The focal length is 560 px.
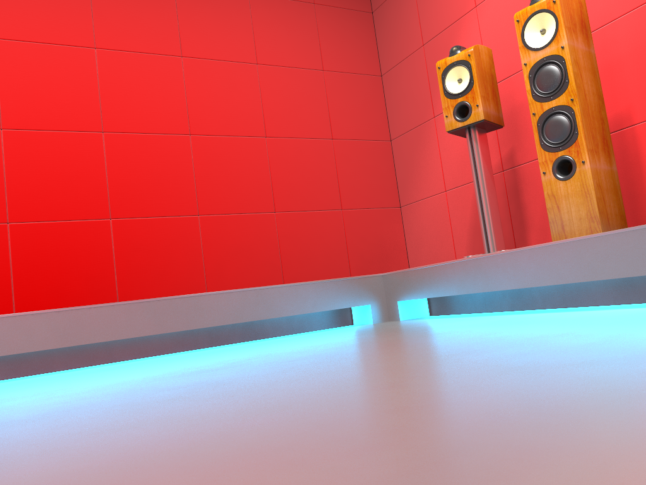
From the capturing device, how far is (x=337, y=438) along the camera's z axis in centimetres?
60

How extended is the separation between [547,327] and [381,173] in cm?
263

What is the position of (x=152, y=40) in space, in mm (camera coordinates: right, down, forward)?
(-1030, -1225, 3389)

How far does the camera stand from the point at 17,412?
117 centimetres

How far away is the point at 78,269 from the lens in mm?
2998

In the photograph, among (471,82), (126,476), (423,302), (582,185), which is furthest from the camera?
(423,302)

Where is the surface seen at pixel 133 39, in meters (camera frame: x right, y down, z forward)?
(-1.13, -1.21, 3.33)

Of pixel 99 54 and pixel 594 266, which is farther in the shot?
pixel 99 54

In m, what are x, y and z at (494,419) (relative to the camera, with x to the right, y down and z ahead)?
(0.18, 0.19, 0.60)

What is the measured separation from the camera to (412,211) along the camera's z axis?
3960 millimetres

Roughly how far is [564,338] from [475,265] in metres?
1.12

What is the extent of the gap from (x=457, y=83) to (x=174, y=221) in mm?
1752

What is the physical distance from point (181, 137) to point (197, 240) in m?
0.64

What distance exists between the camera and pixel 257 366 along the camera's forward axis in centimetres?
148

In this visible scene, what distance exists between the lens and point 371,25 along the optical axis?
4.21m

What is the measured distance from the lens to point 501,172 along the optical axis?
3.22m

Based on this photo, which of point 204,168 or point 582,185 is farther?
point 204,168

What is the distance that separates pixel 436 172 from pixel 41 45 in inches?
97.1

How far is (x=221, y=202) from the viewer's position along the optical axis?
3.44 metres

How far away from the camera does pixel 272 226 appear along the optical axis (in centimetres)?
357

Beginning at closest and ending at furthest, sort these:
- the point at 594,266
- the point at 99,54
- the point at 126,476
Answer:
the point at 126,476
the point at 594,266
the point at 99,54

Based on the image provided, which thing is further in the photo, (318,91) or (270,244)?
(318,91)

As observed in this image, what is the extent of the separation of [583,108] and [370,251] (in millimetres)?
1934
